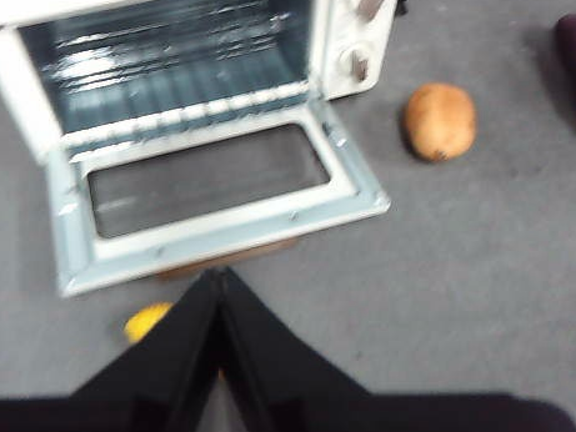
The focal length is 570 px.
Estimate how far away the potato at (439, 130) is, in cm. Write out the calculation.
Physical size ≈ 7.8 cm
Endpoints: (439, 83), (439, 160)
Size in the image = 160 − 83 = 77 px
Distance = focal length × physical size / size in the image = 570 × 7.8 / 77 = 57.7 cm
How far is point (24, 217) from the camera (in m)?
0.561
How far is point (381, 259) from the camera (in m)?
0.511
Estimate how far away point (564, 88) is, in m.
0.618
